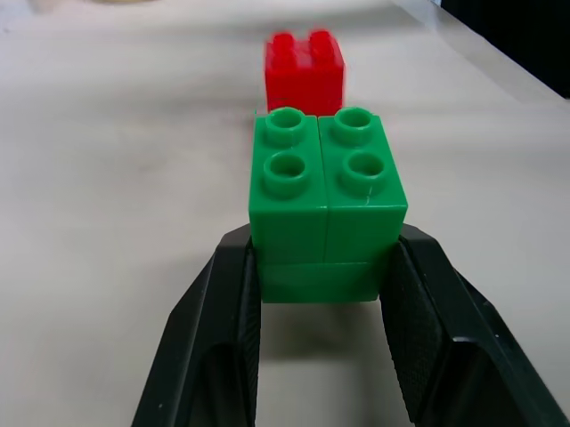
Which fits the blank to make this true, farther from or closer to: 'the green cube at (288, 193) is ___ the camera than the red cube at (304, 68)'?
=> Closer to
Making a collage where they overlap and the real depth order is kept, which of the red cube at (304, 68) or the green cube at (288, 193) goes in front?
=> The green cube
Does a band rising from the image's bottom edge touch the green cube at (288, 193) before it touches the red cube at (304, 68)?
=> Yes
